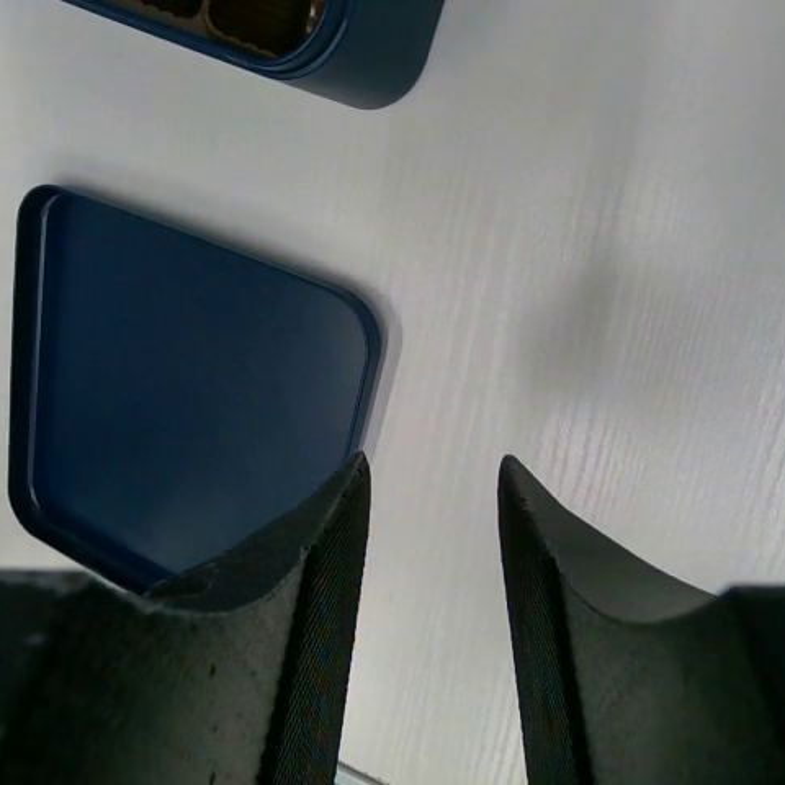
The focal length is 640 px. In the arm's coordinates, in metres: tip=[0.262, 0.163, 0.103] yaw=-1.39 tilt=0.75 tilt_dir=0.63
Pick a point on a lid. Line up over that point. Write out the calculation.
Lid: at (192, 380)
Spot straight below the gripper: (528, 394)
Offset right in the image: about -0.153 m
Offset up in the image: about -0.007 m (measured in the arm's xy plane; from this camera angle, the point appears above the landing spot)
Image right, in the arm's axes = (cos(yaw), sin(yaw)) = (cos(-1.39), sin(-1.39)) = (0.180, -0.984)
Image up, in the arm's axes = (-sin(yaw), cos(yaw)) = (0.984, 0.180)
Move = offset right * image right + offset up * image up = -0.153 * (0.180, -0.984) + (-0.007) * (0.984, 0.180) = (-0.034, 0.149) m
Target = tip + move = (0.262, 0.163) + (-0.034, 0.149) = (0.228, 0.312) m
Length of the move = sqrt((-0.034)^2 + 0.149^2) = 0.153 m
Lined up already (within 0.02 m)? 0.153 >= 0.02, so no
